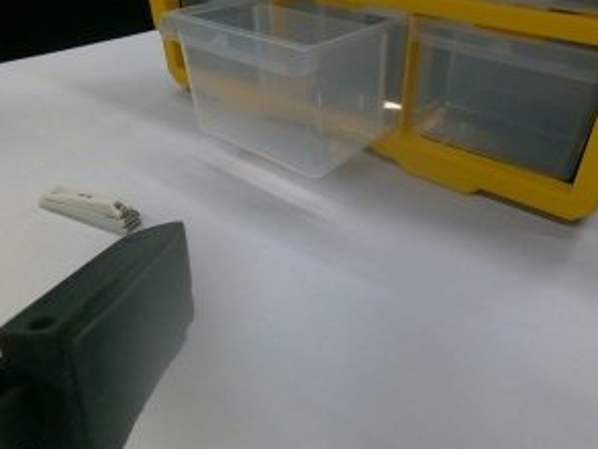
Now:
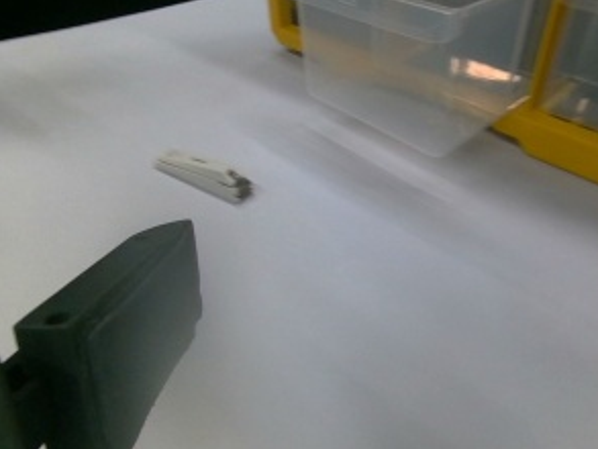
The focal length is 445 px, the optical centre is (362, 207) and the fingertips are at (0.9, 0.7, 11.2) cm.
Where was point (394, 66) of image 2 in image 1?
[283, 100]
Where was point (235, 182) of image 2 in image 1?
[122, 214]
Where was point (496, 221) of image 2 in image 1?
[375, 233]
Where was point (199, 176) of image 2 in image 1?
[85, 210]
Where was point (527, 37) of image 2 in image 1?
[388, 70]
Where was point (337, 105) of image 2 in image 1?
[227, 137]
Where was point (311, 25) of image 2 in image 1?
[195, 64]
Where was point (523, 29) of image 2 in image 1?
[384, 63]
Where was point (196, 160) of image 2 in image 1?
[82, 195]
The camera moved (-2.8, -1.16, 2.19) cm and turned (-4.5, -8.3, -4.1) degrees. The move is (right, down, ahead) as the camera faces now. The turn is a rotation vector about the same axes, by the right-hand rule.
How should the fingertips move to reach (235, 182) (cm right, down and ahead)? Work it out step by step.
Match in image 1: (122, 214)
Lens distortion: small
Corrected for the turn = (122, 214) rotated by (4.5, 8.3, 4.1) degrees = (200, 166)
Parallax in x = 200 - 235 = -35 px
Pixels from centre = 200 - 362 = -162 px
Depth = (focal length * move right - pixels from centre * move ahead) / parallax = (445 * (-2.8) - (-162) * 2.19) / (-35) = (-1246 - (-354.78)) / (-35) = -891.22 / (-35) = 25.5 cm
Right of the camera = (x - centre x) * depth / focal length = (235 - 362) * 25.5 / 445 = -7.3 cm
Down from the camera = (y - centre y) * depth / focal length = (182 - 207) * 25.5 / 445 = -1.4 cm
Offset = (right, down, depth) - fingertips = (-7.3, -1.4, 25.5) - (0.9, 0.7, 11.2) = (-8.2, -2.1, 14.3) cm
Would the fingertips close on that exact spot? no
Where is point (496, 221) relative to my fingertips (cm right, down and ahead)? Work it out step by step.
Match in image 1: (375, 233)
Lens distortion: small
Corrected for the turn = (375, 233) rotated by (4.5, 8.3, 4.1) degrees = (439, 201)
Parallax in x = 439 - 496 = -57 px
Pixels from centre = 439 - 362 = 77 px
Depth = (focal length * move right - pixels from centre * move ahead) / parallax = (445 * (-2.8) - 77 * 2.19) / (-57) = (-1246 - 168.63) / (-57) = -1414.63 / (-57) = 24.8 cm
Right of the camera = (x - centre x) * depth / focal length = (496 - 362) * 24.8 / 445 = 7.5 cm
Down from the camera = (y - centre y) * depth / focal length = (221 - 207) * 24.8 / 445 = 0.8 cm
Offset = (right, down, depth) - fingertips = (7.5, 0.8, 24.8) - (0.9, 0.7, 11.2) = (6.6, 0.1, 13.6) cm
Would the fingertips close on that exact spot? no
